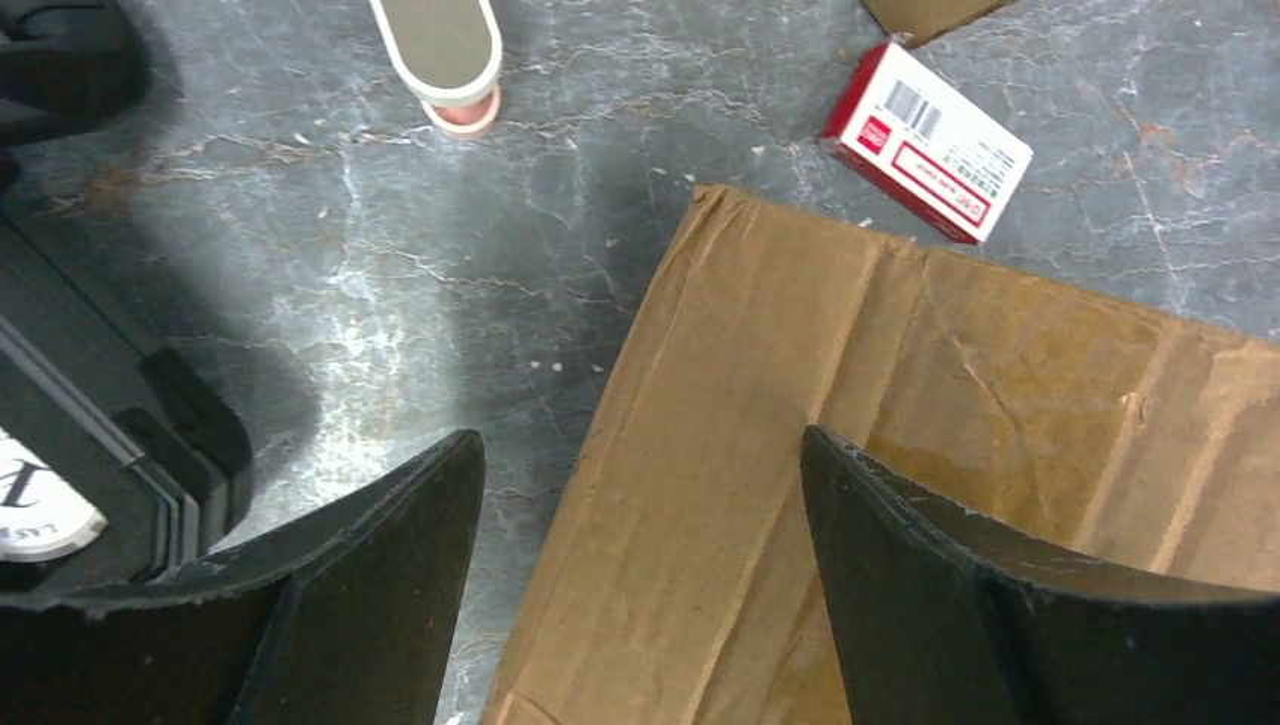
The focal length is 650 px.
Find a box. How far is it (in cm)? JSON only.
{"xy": [909, 132], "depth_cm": 21.9}
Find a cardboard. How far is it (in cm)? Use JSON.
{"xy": [1078, 408], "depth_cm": 12.7}
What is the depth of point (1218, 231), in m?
0.275
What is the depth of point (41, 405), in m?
0.136
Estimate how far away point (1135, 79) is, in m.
0.254
